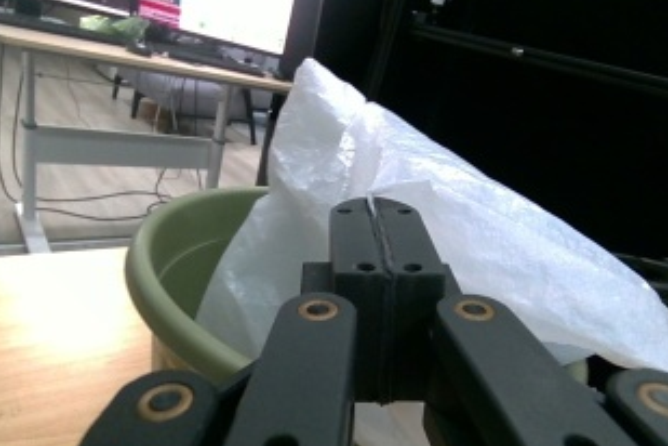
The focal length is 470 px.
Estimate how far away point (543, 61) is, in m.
1.239
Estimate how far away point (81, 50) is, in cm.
133.7
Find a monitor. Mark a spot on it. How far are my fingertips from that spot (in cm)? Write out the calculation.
Where the fingertips would meet: pixel (361, 232), depth: about 10.8 cm
Monitor: pixel (234, 20), depth: about 184.0 cm
Forward = object depth - fingertip depth = 184.0 - 10.8 = 173.2 cm
Right of the fingertips: about -42.5 cm
Down from the fingertips: about -91.1 cm
Distance = sqrt(forward^2 + right^2 + down^2) = sqrt(173.2^2 + (-42.5)^2 + (-91.1)^2) = 200.3 cm
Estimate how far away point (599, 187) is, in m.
1.206
